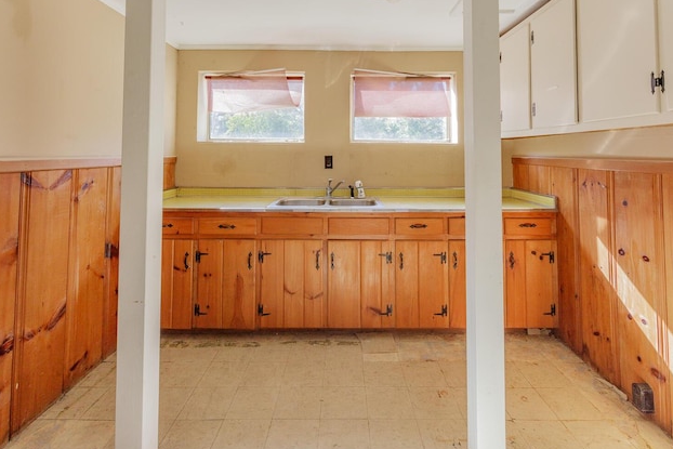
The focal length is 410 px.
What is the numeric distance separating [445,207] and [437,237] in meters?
0.23

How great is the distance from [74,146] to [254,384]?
5.26ft

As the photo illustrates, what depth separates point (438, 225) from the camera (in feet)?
9.13

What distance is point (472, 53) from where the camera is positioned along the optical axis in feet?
4.66

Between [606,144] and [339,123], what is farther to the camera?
[339,123]

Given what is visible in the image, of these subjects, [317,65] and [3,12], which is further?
[317,65]

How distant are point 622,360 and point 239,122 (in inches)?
124

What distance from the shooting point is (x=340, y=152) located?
3.47 metres

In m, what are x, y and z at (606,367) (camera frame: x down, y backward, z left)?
(0.78, -2.21, -1.48)

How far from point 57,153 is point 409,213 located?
2.05 m

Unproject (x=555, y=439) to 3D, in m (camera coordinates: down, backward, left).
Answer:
(0.92, -1.72, -0.93)

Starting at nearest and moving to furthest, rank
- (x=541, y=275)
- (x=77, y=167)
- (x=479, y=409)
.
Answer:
(x=479, y=409) < (x=77, y=167) < (x=541, y=275)

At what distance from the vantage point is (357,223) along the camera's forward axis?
280 centimetres

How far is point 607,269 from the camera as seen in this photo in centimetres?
221

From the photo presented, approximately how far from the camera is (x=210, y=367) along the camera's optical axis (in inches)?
94.4

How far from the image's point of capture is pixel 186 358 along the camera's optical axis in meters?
2.51

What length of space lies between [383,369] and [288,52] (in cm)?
261

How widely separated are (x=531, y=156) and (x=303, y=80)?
1942 mm

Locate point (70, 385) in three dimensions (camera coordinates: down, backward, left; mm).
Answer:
(851, -2157, 1402)

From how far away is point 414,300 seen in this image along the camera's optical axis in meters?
2.79

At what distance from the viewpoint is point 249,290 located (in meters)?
2.81

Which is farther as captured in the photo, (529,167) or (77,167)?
(529,167)

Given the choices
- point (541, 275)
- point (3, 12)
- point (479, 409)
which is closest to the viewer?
point (479, 409)
